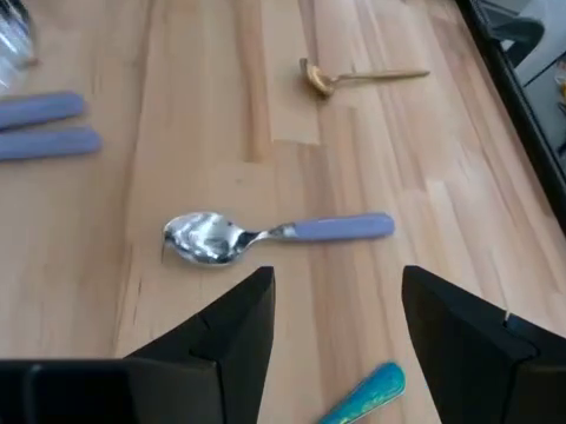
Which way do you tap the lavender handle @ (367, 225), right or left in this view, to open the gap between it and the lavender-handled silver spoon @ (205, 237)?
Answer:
right
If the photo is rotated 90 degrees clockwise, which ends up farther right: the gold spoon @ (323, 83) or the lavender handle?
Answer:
the gold spoon
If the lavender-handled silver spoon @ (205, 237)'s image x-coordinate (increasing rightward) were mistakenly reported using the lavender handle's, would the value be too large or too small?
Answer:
too large
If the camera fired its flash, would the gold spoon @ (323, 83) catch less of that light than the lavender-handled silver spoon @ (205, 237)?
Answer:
yes
